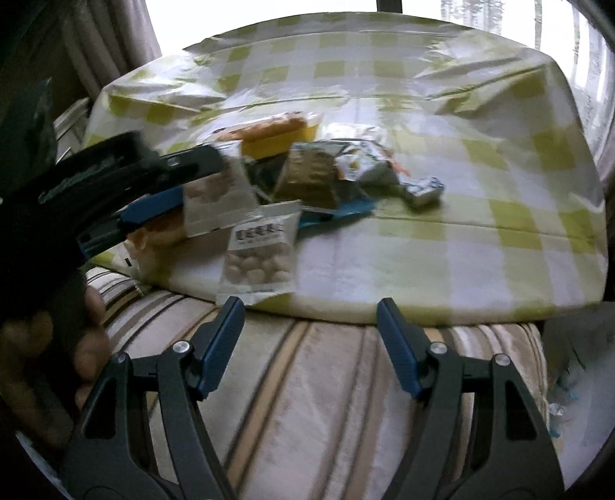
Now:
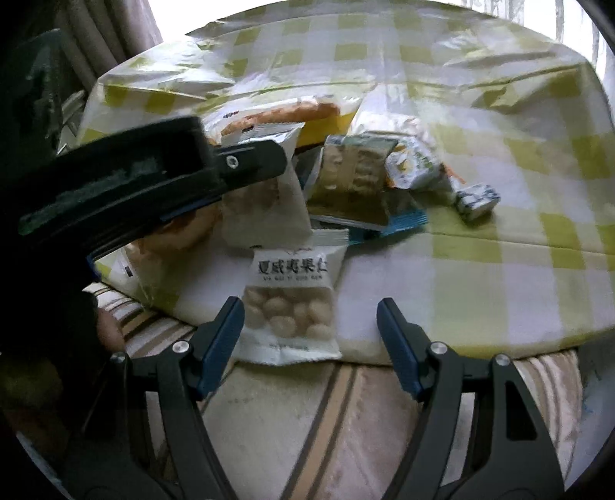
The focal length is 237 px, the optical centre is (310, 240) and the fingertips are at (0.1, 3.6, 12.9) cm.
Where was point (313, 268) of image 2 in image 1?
[273, 230]
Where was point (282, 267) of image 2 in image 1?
[252, 233]
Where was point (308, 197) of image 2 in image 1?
[275, 190]
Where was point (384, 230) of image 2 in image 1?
[336, 213]
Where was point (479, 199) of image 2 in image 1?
[422, 188]
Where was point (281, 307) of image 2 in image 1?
[253, 263]
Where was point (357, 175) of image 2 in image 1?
[312, 172]
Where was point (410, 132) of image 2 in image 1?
[368, 138]
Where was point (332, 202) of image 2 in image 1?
[293, 193]
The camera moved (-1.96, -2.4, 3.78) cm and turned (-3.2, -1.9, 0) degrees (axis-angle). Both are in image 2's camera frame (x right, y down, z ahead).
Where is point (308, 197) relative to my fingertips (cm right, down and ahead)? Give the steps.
Same point in image 1: (275, 190)
Lens distortion: too large to triangulate
Depth by eye ~ 14.6 cm
Right of the camera = (x - centre x) * depth / focal length = (308 - 310) * 14.6 / 237 = -0.1 cm
Down from the camera = (y - centre y) * depth / focal length = (197 - 240) * 14.6 / 237 = -2.6 cm
From the fingertips = (right, down, depth) - fingertips = (-0.1, -2.6, 14.6) - (0.1, 3.6, 12.9) = (-0.2, -6.2, 1.7) cm
Would closing now pinch that exact spot? no
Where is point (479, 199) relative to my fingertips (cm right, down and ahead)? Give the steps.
Same point in image 1: (422, 188)
Lens distortion: too large to triangulate
Depth by eye ~ 13.6 cm
Right of the camera ~ 12.0 cm
Down from the camera ~ -2.9 cm
From the fingertips = (right, down, depth) - fingertips = (12.0, -2.9, 13.6) - (0.1, 3.6, 12.9) = (11.9, -6.5, 0.7) cm
Would closing now pinch that exact spot? no
